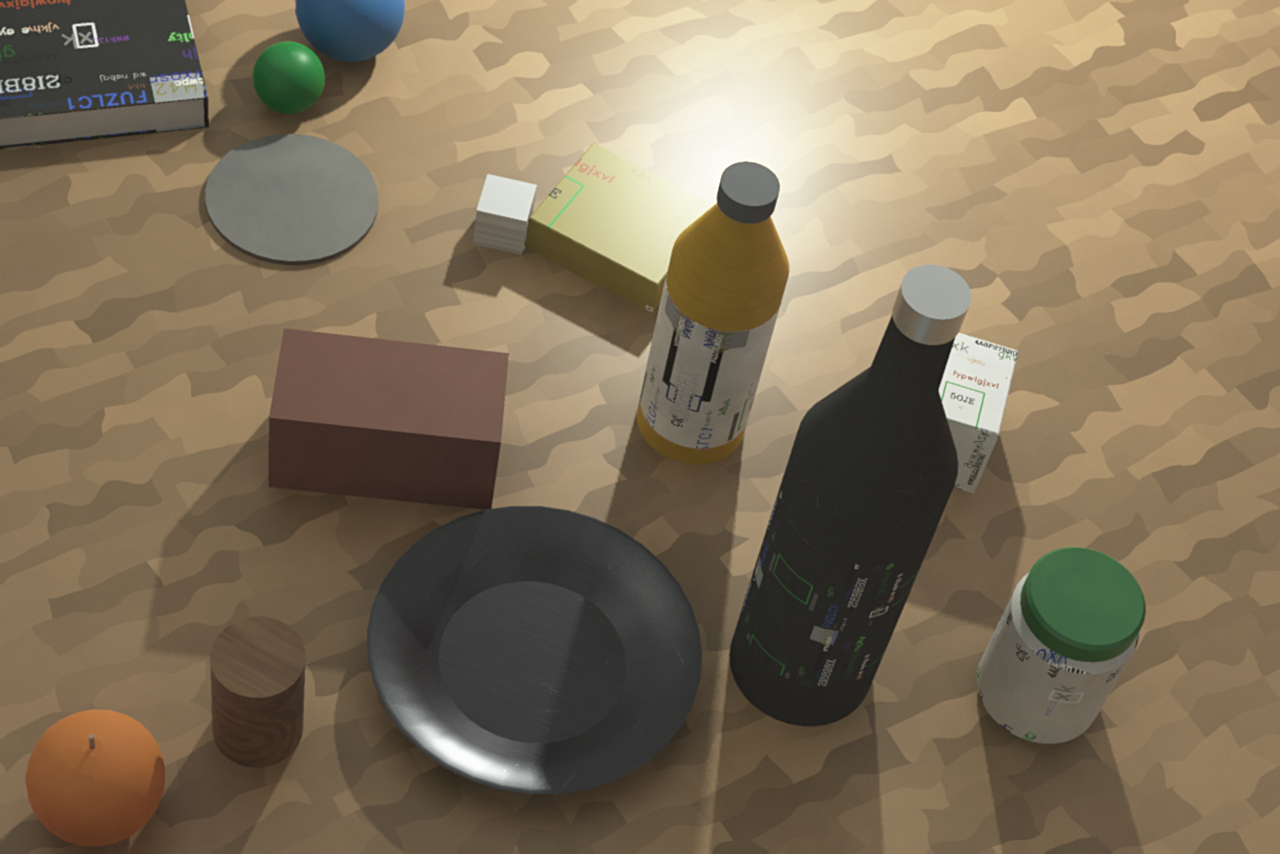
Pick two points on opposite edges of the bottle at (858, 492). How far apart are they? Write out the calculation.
Real span ≈ 7.4 cm
Opposite edges: (786, 468), (939, 519)
Span in pixels = √((939 - 786)² + (519 - 468)²) = 161 px
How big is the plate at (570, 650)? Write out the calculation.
Real span ≈ 16.9 cm
Opposite edges: (367, 650), (701, 650)
Span in pixels = 701 - 367 = 334 px
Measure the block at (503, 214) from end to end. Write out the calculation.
Real span ≈ 4.1 cm
Opposite edges: (496, 248), (511, 179)
Span in pixels = √((511 - 496)² + (248 - 179)²) = 71 px
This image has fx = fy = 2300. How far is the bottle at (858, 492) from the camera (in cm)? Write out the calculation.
Distance from the camera = focal length · real span / span in pixels = 2300 · 7.4 / 161 = 105.7 cm
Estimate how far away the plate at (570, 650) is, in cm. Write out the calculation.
Distance from the camera = focal length · real span / span in pixels = 2300 · 16.9 / 334 = 116.4 cm
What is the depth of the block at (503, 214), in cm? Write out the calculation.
Distance from the camera = focal length · real span / span in pixels = 2300 · 4.1 / 71 = 132.8 cm
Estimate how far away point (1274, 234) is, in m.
1.436
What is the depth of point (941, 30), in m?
1.509
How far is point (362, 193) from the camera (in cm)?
135.0
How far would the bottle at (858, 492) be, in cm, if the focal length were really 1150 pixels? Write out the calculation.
Distance from the camera = focal length · real span / span in pixels = 1150 · 7.4 / 161 = 52.9 cm
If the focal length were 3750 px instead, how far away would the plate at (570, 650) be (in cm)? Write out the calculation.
Distance from the camera = focal length · real span / span in pixels = 3750 · 16.9 / 334 = 189.7 cm
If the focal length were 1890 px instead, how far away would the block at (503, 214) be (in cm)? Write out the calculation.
Distance from the camera = focal length · real span / span in pixels = 1890 · 4.1 / 71 = 109.1 cm
